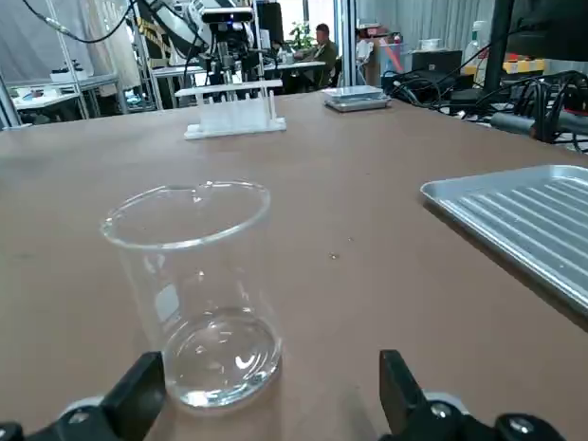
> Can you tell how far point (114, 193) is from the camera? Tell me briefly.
That's 0.513 m.
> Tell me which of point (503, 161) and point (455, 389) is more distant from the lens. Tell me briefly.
I think point (503, 161).
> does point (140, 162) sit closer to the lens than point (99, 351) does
no
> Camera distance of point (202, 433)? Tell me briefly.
Approximately 0.174 m.
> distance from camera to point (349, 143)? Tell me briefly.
Around 0.649 m.
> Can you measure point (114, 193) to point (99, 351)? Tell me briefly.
approx 0.333 m
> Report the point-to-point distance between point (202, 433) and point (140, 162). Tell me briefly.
~0.573 m
